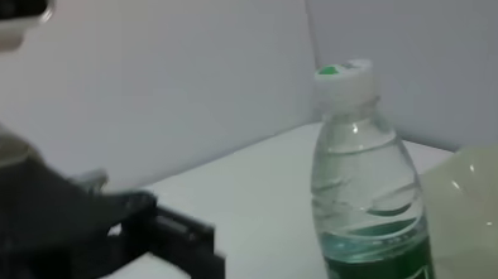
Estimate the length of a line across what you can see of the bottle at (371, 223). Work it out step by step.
Real size ≈ 5.6 cm
Edge pixels: (317, 232), (424, 215)
Apparent size = √((424 - 317)² + (232 - 215)²) = 108 px
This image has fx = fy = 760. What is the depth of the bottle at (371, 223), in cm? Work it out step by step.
Distance = focal length × real size / apparent size = 760 × 5.6 / 108 = 39.4 cm
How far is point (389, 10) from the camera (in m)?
0.750
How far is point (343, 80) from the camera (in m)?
0.367
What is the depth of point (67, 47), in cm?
80.8
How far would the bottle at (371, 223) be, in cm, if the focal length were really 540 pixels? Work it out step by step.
Distance = focal length × real size / apparent size = 540 × 5.6 / 108 = 28.0 cm
